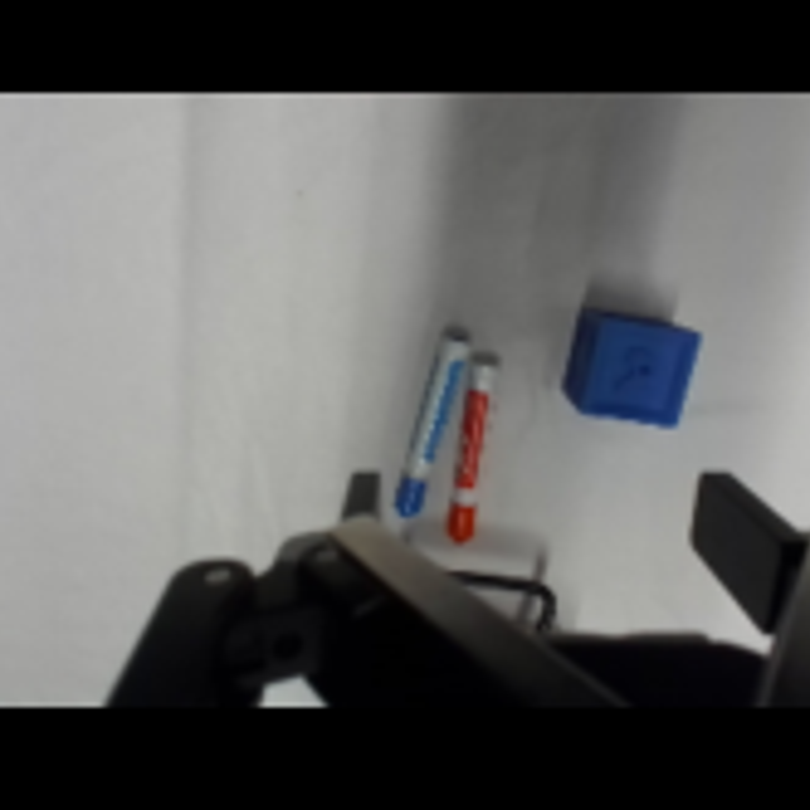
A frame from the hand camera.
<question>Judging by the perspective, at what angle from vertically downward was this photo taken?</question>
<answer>Roughly 14°</answer>
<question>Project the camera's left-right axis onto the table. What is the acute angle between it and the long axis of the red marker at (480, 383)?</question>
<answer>Roughly 84°</answer>
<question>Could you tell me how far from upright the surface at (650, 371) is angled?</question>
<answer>Roughly 89°</answer>
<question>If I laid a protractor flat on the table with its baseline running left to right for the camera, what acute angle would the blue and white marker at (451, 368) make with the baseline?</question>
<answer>Roughly 74°</answer>
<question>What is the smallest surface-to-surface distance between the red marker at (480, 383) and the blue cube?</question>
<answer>Roughly 42 millimetres</answer>
